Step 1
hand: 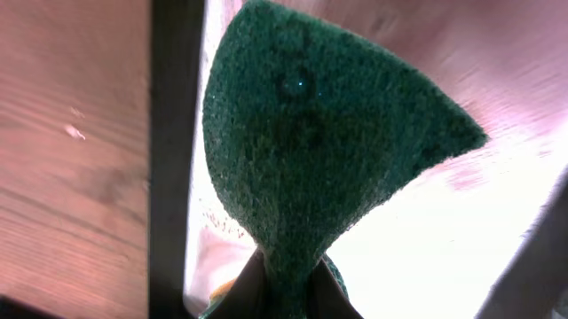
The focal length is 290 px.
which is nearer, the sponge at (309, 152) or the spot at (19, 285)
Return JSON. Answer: {"value": "sponge at (309, 152)"}
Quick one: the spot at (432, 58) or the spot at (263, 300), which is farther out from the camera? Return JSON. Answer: {"value": "spot at (432, 58)"}
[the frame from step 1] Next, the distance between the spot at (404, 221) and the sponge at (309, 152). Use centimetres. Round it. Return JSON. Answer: {"value_cm": 10}
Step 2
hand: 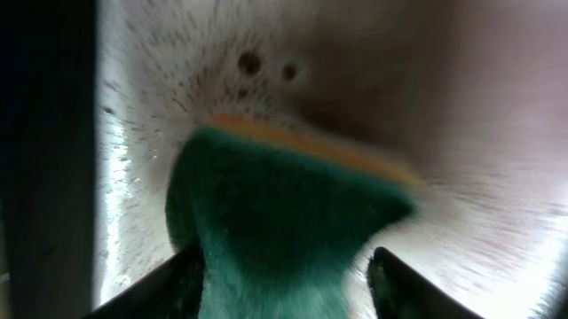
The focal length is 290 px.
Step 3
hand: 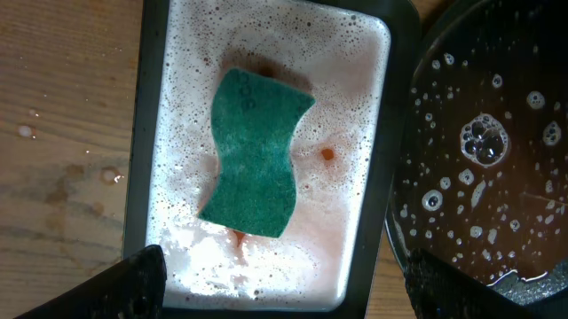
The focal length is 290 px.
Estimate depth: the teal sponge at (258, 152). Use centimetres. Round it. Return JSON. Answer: {"value_cm": 21}
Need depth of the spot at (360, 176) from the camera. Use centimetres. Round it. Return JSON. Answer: {"value_cm": 25}
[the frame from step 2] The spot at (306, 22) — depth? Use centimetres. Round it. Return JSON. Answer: {"value_cm": 9}
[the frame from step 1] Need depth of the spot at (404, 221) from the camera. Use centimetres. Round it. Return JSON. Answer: {"value_cm": 15}
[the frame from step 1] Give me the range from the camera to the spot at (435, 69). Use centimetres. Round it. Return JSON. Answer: {"value_cm": 12}
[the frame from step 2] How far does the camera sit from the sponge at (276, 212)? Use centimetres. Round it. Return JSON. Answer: {"value_cm": 9}
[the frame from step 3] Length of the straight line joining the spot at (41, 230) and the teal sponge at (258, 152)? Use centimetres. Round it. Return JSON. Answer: {"value_cm": 18}
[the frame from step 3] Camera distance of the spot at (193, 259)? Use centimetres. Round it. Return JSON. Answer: {"value_cm": 24}
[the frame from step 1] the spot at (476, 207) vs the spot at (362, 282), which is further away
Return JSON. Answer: {"value": "spot at (362, 282)"}
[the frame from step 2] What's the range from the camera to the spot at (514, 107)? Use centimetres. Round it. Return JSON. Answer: {"value_cm": 10}
